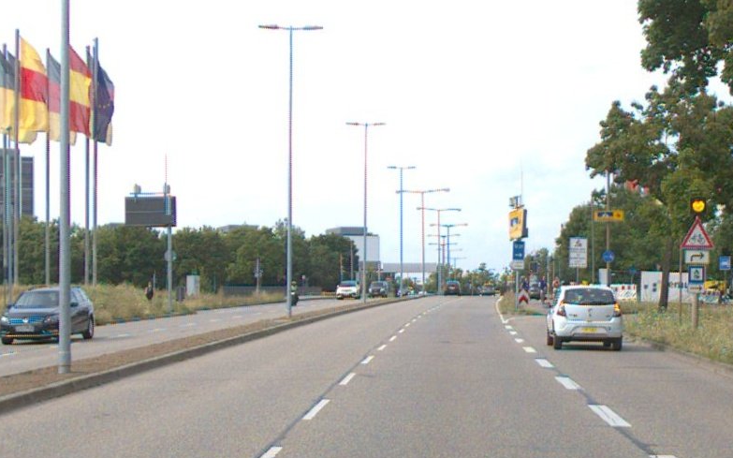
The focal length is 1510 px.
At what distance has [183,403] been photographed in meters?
19.7

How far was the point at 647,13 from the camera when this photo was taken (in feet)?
104

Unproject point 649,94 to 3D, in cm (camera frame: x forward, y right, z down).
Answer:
(5891, 1108, -504)

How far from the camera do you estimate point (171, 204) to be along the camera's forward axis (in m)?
78.6

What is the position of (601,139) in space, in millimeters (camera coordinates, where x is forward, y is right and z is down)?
(57097, 8926, -3263)

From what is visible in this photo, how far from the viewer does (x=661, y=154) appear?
2167 inches

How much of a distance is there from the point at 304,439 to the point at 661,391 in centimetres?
882

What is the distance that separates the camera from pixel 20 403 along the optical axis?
18456 mm

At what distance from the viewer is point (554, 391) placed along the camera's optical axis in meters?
22.1

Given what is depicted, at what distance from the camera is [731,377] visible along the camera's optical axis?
25938mm

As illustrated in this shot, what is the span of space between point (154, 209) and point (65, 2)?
55.5 meters

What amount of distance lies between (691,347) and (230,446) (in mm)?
20680

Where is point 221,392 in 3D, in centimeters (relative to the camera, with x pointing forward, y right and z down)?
(2140, -204, 220)

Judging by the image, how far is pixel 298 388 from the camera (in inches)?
890

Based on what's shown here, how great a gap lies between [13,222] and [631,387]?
2097 inches

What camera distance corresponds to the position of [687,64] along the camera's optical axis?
1271 inches
